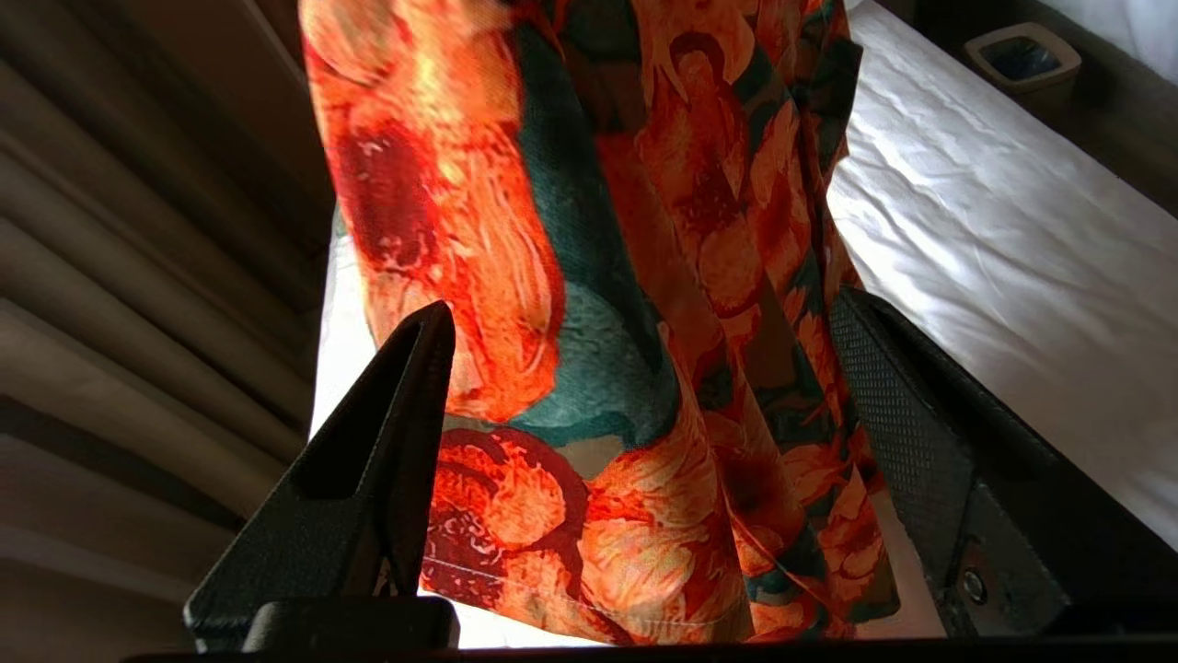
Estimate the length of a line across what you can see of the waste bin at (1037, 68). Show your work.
Actual size ~ 23.5 cm
Edges: (988, 33), (1071, 93)
Size in the image = sqrt((1071 - 988)**2 + (93 - 33)**2) = 102 px
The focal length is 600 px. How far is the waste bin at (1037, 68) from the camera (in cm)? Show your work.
Distance from the camera = focal length * actual size / size in the image = 600 * 23.5 / 102 = 138.2 cm
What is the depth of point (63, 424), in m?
1.049
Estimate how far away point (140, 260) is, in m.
1.293
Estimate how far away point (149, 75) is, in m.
1.618
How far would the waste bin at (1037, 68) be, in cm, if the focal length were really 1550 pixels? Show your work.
Distance from the camera = focal length * actual size / size in the image = 1550 * 23.5 / 102 = 357.1 cm
